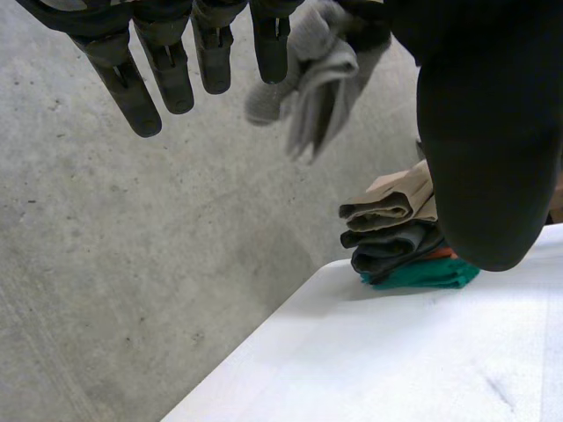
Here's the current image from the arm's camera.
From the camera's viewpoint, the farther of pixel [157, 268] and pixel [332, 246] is pixel [332, 246].
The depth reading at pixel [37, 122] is 56 cm.
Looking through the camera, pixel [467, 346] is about 43 cm away.
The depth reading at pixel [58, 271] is 54 cm.
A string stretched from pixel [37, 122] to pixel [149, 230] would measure 26 cm.
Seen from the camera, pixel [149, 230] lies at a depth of 66 cm.
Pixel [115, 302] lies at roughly 59 cm from the camera.
